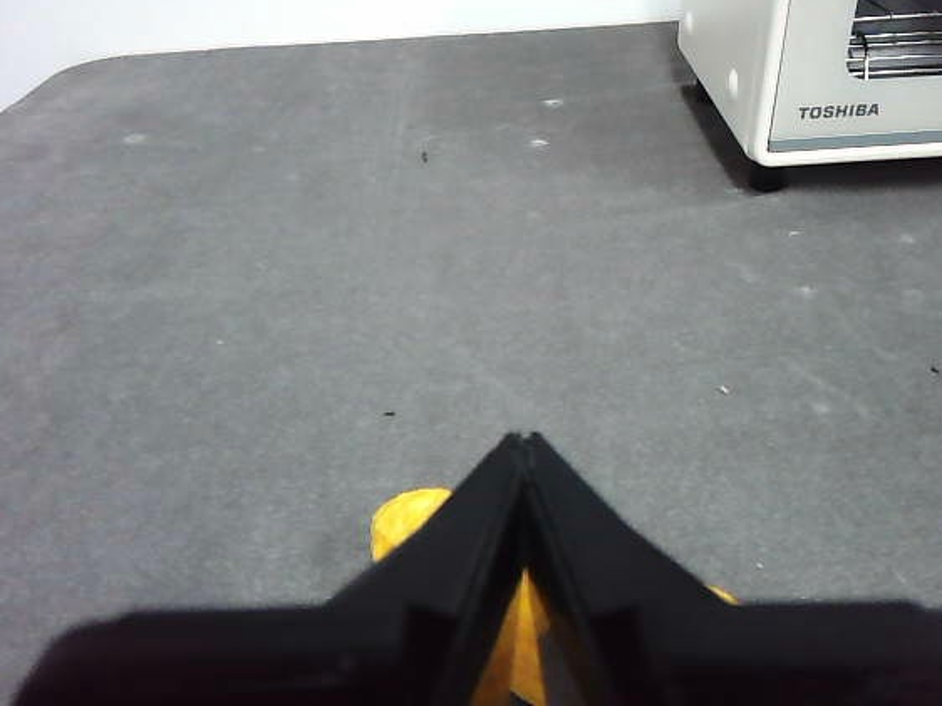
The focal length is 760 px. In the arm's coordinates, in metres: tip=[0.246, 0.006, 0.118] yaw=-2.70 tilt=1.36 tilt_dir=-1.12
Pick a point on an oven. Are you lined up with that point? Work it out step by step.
Oven: pixel (862, 27)
Going straight down, the gripper lands: below the image
Gap right in the image ~ 0.161 m
Gap up in the image ~ 0.289 m
Image right, in the arm's axes = (cos(yaw), sin(yaw)) = (cos(-2.70), sin(-2.70)) = (-0.904, -0.427)
Image up, in the arm's axes = (-sin(yaw), cos(yaw)) = (0.427, -0.904)
Move = gap right * image right + gap up * image up = 0.161 * (-0.904, -0.427) + 0.289 * (0.427, -0.904) = (-0.022, -0.330) m
New position = tip + move = (0.246, 0.006) + (-0.022, -0.330) = (0.224, -0.324) m
Distance to move = sqrt((-0.022)**2 + (-0.330)**2) = 0.331 m
Lined up (within 0.02 m)? 0.331 >= 0.02, so no
